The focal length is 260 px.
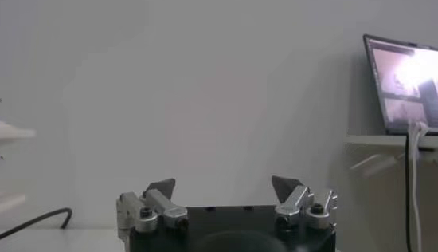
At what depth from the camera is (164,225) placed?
0.484ft

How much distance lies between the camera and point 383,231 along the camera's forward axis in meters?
0.716

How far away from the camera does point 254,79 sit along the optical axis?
648 mm

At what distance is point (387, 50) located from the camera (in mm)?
695

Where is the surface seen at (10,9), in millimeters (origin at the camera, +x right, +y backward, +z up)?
(-427, -532, 239)

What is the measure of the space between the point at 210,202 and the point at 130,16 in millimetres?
458

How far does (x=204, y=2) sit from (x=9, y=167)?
0.551 m

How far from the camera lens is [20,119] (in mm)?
533

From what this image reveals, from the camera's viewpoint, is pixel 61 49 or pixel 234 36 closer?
pixel 61 49

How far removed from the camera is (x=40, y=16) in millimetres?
543

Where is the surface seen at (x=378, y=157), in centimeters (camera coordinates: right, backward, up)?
(36.4, -59.4, -7.2)

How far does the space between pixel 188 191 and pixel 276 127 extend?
264 mm

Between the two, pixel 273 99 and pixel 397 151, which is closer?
pixel 397 151

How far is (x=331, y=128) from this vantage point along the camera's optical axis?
694 millimetres

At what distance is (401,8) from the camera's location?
0.765 m

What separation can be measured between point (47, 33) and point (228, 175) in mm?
501
